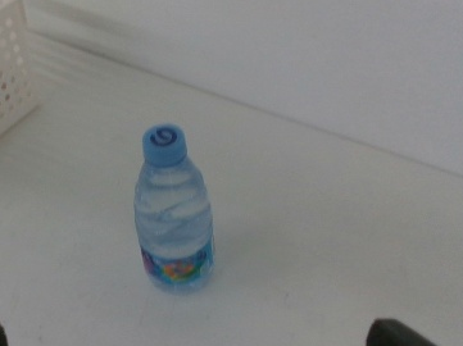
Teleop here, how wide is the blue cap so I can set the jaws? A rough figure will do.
3 cm
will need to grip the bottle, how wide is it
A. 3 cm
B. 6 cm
B
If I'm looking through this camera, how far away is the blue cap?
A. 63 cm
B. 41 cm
B
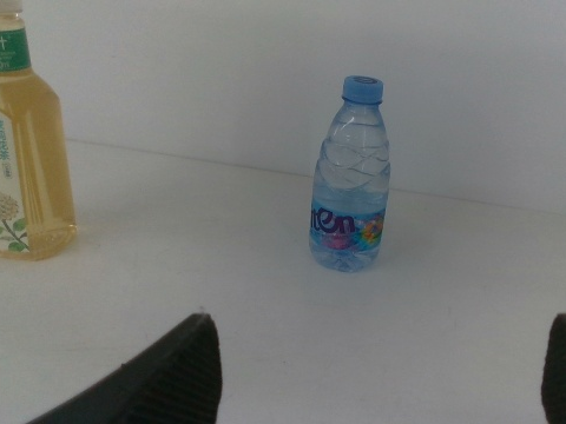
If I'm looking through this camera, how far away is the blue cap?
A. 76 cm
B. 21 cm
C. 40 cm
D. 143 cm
C
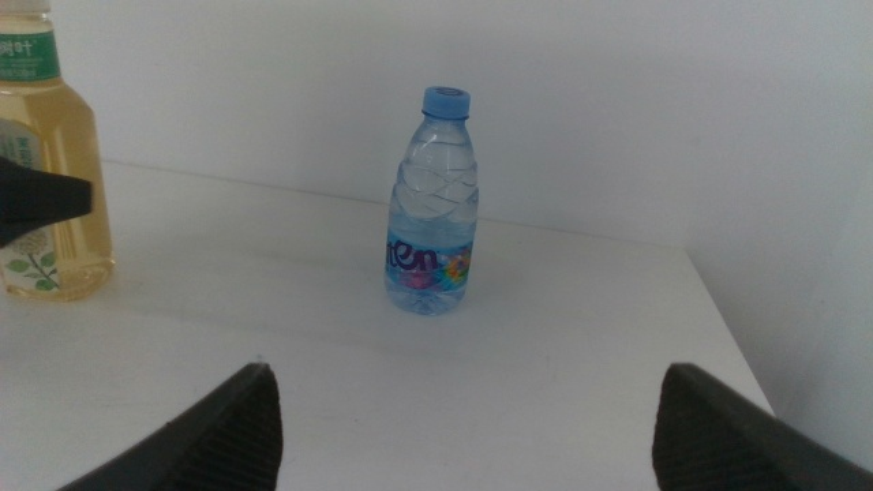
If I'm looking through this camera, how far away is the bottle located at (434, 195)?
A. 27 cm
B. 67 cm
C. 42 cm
C
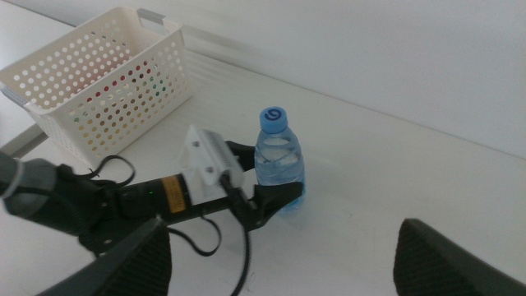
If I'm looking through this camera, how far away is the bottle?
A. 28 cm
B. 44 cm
B
